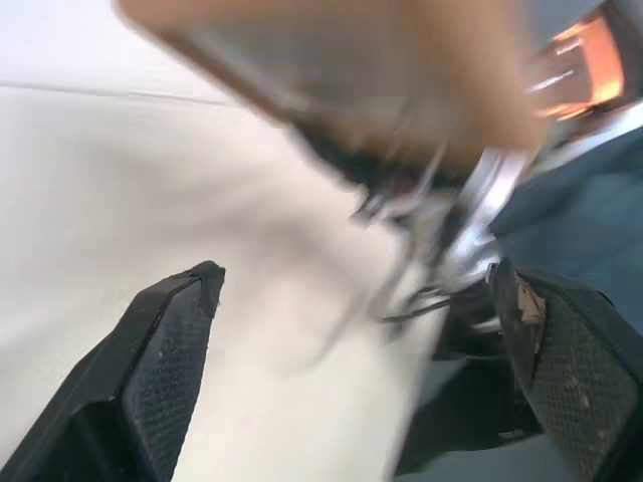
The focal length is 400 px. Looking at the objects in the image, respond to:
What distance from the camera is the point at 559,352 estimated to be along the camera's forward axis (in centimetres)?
7.2

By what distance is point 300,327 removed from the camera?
329 mm

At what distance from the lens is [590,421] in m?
0.064

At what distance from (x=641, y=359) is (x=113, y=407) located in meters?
0.079

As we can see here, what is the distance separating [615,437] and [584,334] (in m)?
0.016

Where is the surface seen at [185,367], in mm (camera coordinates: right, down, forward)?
(-27, 25, 78)

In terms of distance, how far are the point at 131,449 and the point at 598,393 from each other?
0.243 ft

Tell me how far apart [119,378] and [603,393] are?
0.245 feet

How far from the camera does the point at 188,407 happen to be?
0.079 metres

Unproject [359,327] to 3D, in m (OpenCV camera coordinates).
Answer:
(0.037, 0.083, 0.383)

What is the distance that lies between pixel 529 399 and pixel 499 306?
0.075 feet

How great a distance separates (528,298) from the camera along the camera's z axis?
0.082 metres

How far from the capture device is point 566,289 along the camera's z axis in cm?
7.5

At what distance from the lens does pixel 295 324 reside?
327mm

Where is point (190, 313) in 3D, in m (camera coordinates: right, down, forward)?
(-0.027, 0.015, 0.082)

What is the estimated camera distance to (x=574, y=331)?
0.225 ft

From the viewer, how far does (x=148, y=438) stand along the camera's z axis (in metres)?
0.062
